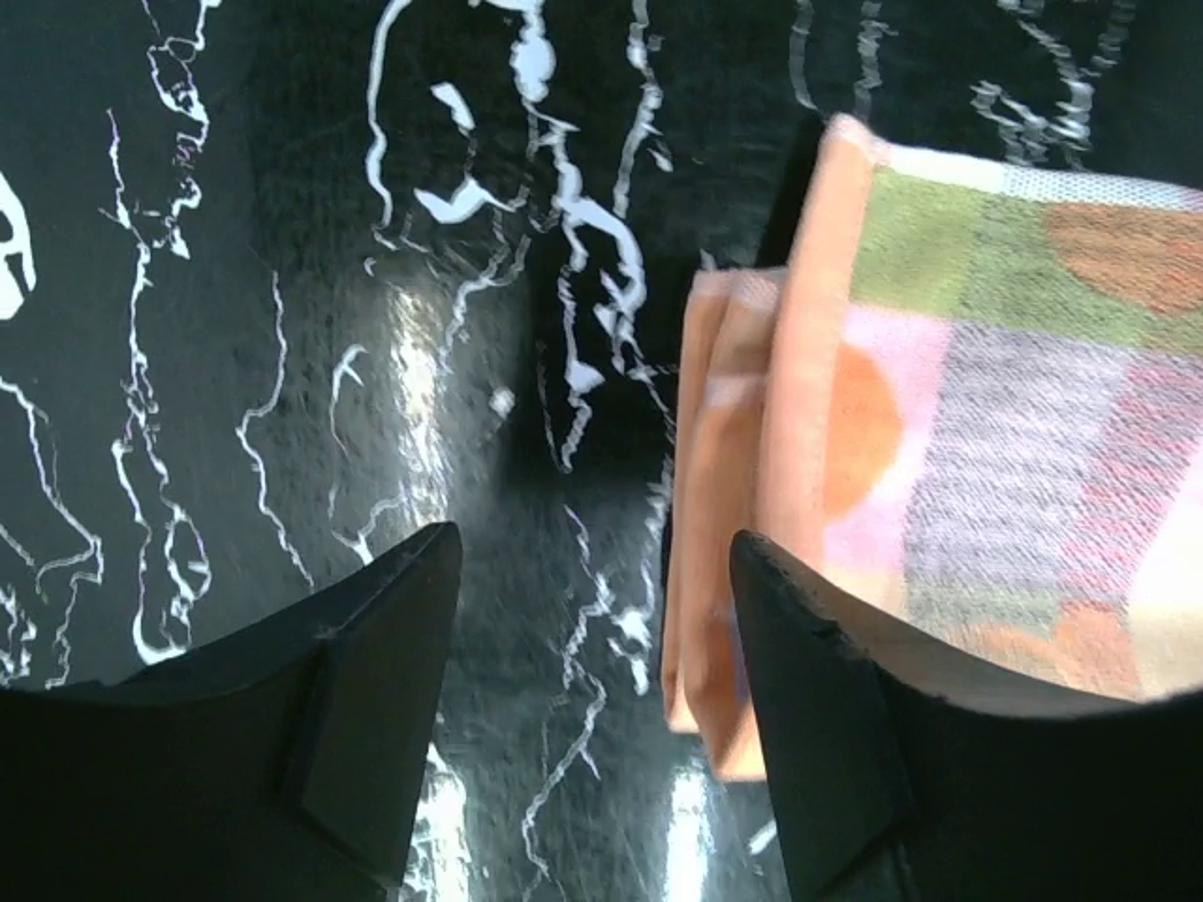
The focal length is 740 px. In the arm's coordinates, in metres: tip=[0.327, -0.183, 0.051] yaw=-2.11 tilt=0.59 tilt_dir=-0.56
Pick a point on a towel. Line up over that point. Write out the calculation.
Towel: at (950, 408)
Where the gripper would land: (593, 489)
Offset right in the image ≈ 0.086 m
Offset up in the image ≈ 0.024 m
Image right, in the arm's axes = (cos(yaw), sin(yaw)) = (cos(-2.11), sin(-2.11)) = (-0.513, -0.858)
Image up, in the arm's axes = (-sin(yaw), cos(yaw)) = (0.858, -0.513)
Move = offset right · image right + offset up · image up = 0.086 · (-0.513, -0.858) + 0.024 · (0.858, -0.513) = (-0.024, -0.086) m
Goal = tip + move = (0.327, -0.183) + (-0.024, -0.086) = (0.303, -0.269) m
Distance to move = √((-0.024)² + (-0.086)²) = 0.089 m
Lined up already (within 0.02 m)? 0.089 ≥ 0.02, so no
